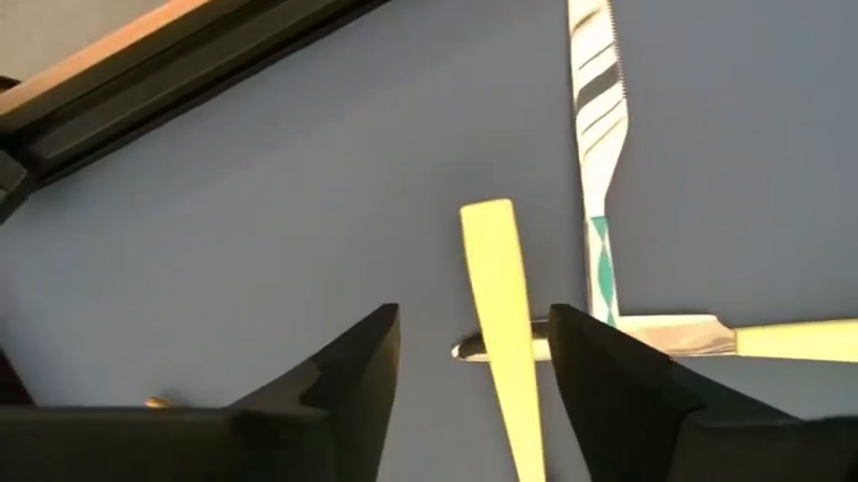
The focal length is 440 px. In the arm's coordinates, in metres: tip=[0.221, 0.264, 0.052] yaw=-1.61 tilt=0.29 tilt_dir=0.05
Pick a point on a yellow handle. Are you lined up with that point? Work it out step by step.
Yellow handle: pixel (489, 233)
Where the gripper would land: (464, 286)
Error right in the picture ~ 0.009 m
Error up in the picture ~ 0.020 m
Picture right, in the arm's axes = (cos(yaw), sin(yaw)) = (cos(-1.61), sin(-1.61)) = (-0.039, -0.999)
Picture up, in the arm's axes = (-sin(yaw), cos(yaw)) = (0.999, -0.039)
Move = error right * picture right + error up * picture up = 0.009 * (-0.039, -0.999) + 0.020 * (0.999, -0.039) = (0.020, -0.010) m
New position = tip + move = (0.221, 0.264) + (0.020, -0.010) = (0.241, 0.254) m
Distance to move = sqrt(0.020**2 + (-0.010)**2) = 0.022 m
Lined up (within 0.02 m)? 0.022 >= 0.02, so no
